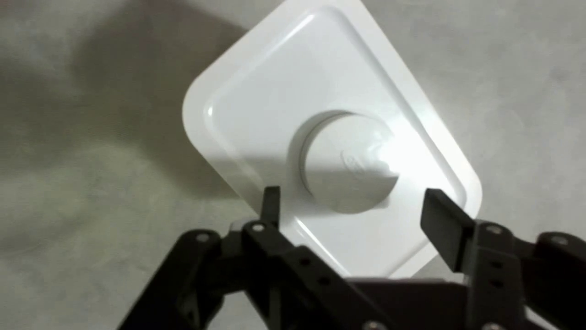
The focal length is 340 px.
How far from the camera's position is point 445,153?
178 millimetres

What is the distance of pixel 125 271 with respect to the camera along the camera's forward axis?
328mm

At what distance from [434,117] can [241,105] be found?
3.88 inches

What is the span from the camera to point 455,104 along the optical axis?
35.4 centimetres

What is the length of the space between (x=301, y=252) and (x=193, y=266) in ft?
0.104

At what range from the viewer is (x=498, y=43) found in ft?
1.137

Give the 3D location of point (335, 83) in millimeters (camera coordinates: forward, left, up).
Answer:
(165, -20, 41)

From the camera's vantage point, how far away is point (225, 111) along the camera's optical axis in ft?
0.523

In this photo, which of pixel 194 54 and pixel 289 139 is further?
pixel 194 54

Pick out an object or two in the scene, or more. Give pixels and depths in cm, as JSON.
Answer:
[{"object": "lid", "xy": [257, 101], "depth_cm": 16.1}, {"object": "button", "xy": [350, 161], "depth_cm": 16.3}]

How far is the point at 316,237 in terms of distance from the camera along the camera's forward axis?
0.181 meters

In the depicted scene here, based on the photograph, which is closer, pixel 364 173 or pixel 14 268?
pixel 364 173

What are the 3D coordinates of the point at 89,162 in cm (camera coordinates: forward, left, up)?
(30.0, 18.3, 0.4)

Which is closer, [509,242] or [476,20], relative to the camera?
[509,242]

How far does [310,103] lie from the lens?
0.165 m

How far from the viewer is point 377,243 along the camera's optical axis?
0.189 meters

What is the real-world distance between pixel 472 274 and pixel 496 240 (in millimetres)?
32

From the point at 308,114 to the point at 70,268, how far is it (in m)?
0.293
